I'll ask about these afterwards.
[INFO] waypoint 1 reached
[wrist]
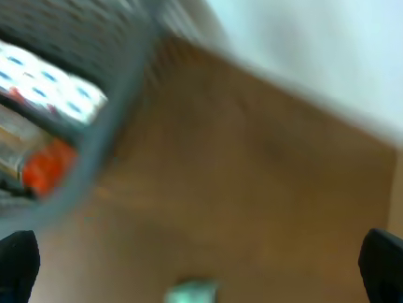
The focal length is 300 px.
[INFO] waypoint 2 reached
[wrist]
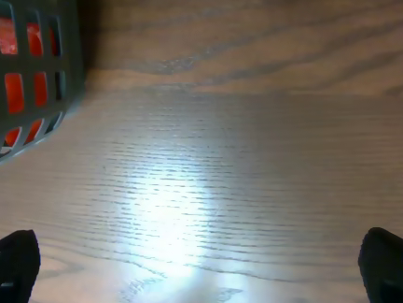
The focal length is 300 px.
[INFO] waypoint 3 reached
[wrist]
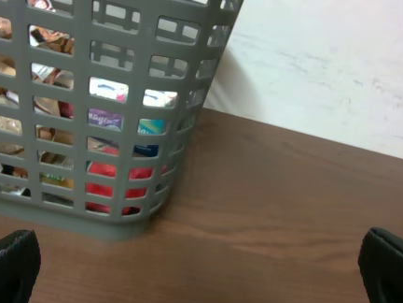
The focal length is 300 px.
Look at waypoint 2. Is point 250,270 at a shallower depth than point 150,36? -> No.
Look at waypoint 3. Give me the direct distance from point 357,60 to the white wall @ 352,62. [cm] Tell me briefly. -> Close to 0.7 centimeters.
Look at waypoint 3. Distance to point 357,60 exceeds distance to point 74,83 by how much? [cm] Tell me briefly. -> Just about 36.5 centimeters.
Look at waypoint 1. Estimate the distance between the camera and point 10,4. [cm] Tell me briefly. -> About 47.6 centimeters from the camera.
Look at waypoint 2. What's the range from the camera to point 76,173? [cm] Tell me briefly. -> Depth: 28.3 centimeters.
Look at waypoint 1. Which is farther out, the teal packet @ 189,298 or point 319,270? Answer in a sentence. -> Point 319,270 is the farther one.
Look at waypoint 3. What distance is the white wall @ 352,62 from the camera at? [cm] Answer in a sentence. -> It's 55.5 centimeters away.
